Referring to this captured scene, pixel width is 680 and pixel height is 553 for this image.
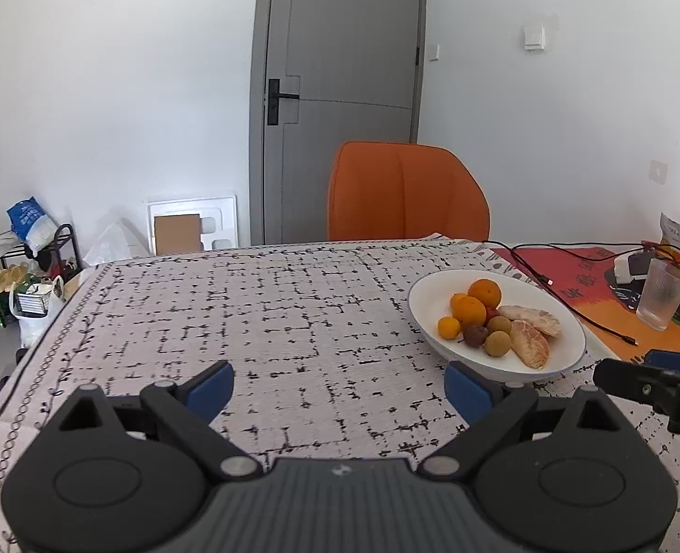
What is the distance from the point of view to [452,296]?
407 mm

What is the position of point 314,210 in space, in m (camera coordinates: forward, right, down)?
(1.794, -0.133, -0.346)

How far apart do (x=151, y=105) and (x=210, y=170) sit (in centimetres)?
46.6

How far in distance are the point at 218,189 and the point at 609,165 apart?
5.392ft

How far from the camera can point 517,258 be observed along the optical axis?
1.921 ft

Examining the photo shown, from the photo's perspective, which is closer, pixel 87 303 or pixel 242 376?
pixel 242 376

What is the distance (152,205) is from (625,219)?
6.307ft

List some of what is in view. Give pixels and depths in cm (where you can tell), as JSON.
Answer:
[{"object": "orange chair", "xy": [407, 191], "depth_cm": 90.3}, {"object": "rack", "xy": [33, 270]}, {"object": "grey door", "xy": [344, 65], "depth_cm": 151.0}, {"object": "white plate", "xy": [572, 344], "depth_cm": 30.6}, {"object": "patterned tablecloth", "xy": [251, 307], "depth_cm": 39.0}]

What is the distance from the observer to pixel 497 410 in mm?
78

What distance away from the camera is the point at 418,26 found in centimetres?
148.8

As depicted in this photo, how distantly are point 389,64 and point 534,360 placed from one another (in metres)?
1.729

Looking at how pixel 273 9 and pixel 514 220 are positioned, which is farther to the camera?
pixel 273 9

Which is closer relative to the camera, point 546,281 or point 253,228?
point 546,281

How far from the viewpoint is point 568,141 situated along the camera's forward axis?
0.846 meters

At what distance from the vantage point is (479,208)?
2.923ft

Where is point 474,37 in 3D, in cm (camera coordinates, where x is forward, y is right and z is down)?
(115.3, 57.7, -103.8)

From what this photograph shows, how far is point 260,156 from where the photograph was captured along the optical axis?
1604 millimetres

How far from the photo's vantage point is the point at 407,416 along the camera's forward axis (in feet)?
0.863
